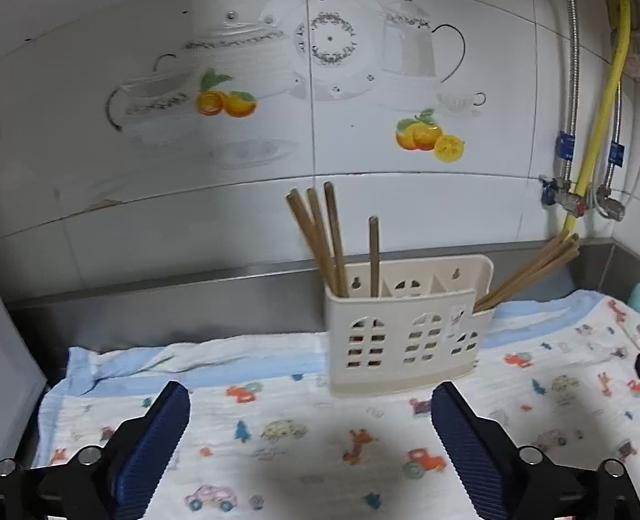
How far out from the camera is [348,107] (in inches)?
13.94

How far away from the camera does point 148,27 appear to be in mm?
265

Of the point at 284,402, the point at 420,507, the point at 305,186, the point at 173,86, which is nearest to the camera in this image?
the point at 420,507

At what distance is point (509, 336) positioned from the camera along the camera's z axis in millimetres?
445

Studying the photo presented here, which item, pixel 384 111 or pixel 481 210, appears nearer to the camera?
pixel 384 111

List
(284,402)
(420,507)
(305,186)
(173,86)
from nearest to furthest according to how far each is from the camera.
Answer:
(420,507)
(173,86)
(284,402)
(305,186)

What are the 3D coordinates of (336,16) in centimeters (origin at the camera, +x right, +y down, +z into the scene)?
(2.0, -27.4, 30.1)

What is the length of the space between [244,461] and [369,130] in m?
0.388

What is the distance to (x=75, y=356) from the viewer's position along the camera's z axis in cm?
37.5

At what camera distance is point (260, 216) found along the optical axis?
0.395 meters

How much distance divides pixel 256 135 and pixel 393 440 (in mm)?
362

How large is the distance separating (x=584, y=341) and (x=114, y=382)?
2.369ft

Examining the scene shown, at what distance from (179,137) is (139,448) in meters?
0.342

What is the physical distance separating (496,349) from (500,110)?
1.106 ft

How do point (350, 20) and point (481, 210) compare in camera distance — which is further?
point (481, 210)

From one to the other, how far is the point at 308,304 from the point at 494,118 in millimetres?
361

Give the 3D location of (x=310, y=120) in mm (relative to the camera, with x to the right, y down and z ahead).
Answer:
(-10, -157, 355)

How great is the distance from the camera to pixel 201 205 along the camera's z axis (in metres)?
0.374

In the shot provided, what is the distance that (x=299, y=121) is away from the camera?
35.3cm

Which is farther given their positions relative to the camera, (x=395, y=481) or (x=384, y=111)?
(x=384, y=111)

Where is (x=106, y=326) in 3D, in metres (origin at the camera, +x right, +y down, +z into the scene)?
(-0.294, 0.085, 0.386)

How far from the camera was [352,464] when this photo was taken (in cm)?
28.7

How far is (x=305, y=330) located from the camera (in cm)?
44.3
